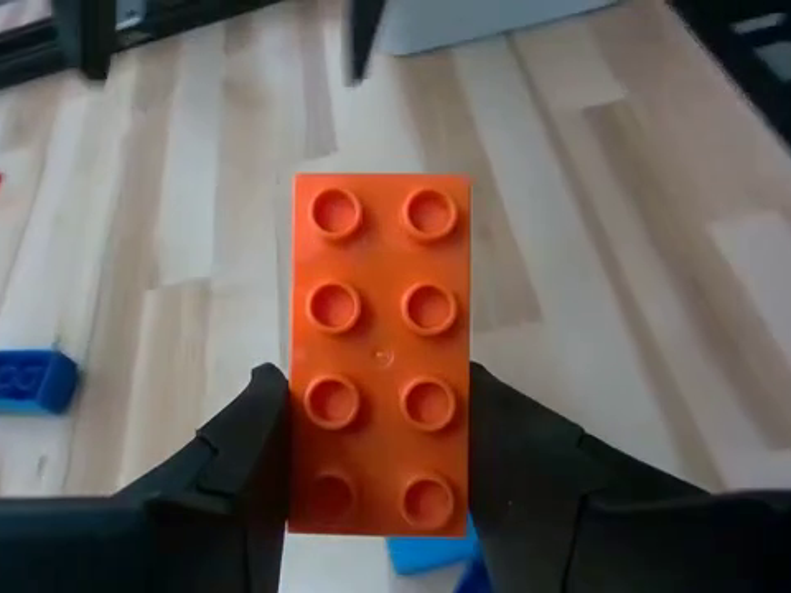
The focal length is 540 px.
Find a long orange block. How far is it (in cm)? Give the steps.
Position in the image: (378, 353)
Edge pixels: (378, 534), (381, 175)
Size in pixels = sqrt((381 - 378)^2 + (534 - 175)^2) = 359 px
Physical size ≈ 6.3 cm
Distance = focal length * physical size / size in pixels = 540 * 6.3 / 359 = 9.5 cm
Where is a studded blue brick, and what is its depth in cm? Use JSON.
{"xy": [15, 381], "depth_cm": 29.8}
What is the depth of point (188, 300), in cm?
32.2
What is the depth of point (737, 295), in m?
0.24
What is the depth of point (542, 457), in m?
0.07
